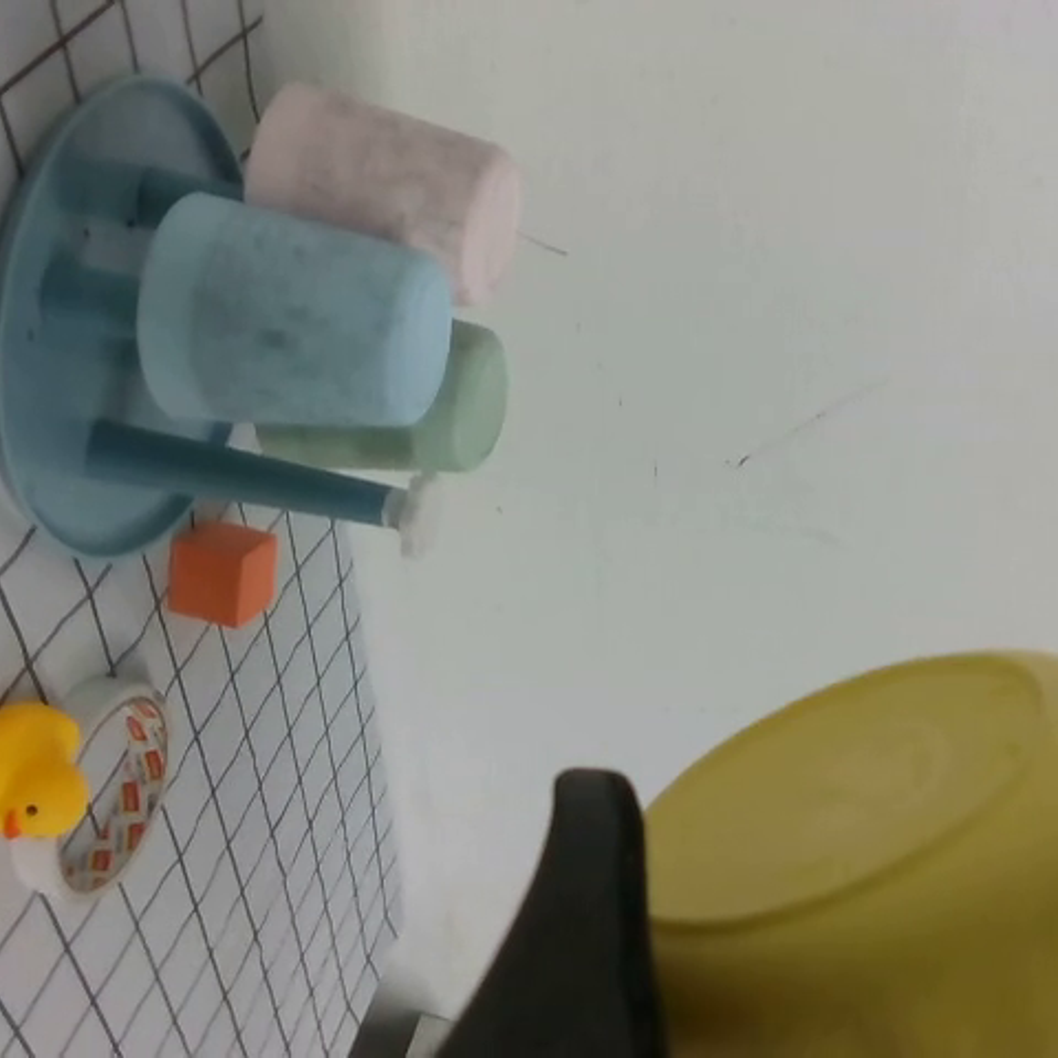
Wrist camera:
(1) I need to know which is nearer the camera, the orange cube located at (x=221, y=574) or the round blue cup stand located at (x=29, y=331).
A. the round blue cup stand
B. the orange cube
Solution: A. the round blue cup stand
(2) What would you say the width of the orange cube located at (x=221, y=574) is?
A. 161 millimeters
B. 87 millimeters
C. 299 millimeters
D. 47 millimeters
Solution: D. 47 millimeters
